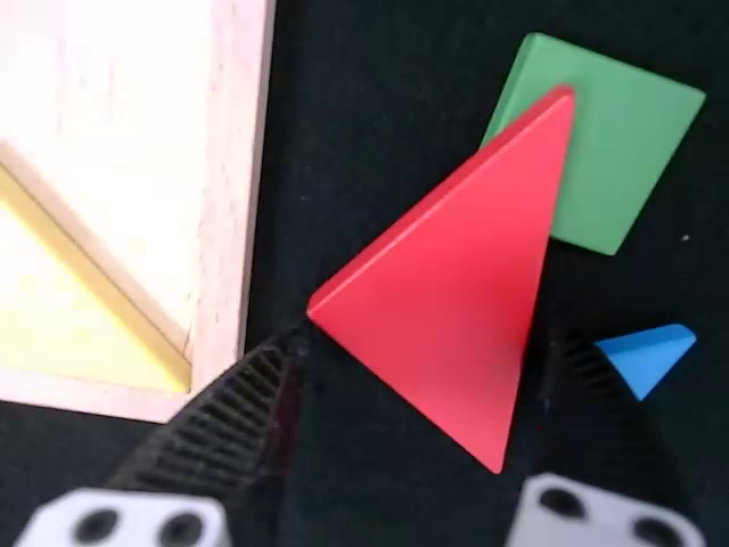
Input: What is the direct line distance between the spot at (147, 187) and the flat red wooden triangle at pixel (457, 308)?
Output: about 0.077 metres
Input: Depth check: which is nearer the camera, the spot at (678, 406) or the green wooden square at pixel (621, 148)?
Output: the green wooden square at pixel (621, 148)
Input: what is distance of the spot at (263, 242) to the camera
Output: about 0.122 metres
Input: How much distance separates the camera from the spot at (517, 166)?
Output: about 0.110 metres
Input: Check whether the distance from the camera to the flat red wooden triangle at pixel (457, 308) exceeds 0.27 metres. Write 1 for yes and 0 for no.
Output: 0
